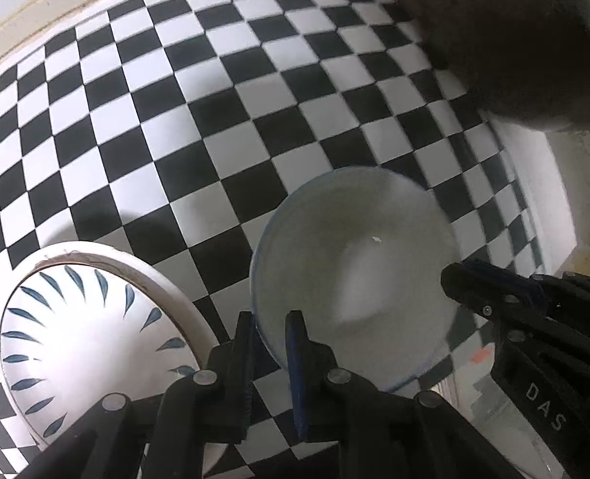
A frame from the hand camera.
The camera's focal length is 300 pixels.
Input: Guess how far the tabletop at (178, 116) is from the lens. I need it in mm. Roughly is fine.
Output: That's 223 mm.
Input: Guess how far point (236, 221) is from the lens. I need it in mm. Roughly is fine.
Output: That's 226 mm.
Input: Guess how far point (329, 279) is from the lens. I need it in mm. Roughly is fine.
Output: That's 171 mm.
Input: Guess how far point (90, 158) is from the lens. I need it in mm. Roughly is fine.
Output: That's 206 mm.
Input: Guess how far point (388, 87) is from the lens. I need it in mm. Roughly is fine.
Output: That's 264 mm.
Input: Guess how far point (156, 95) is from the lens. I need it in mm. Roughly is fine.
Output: That's 221 mm.
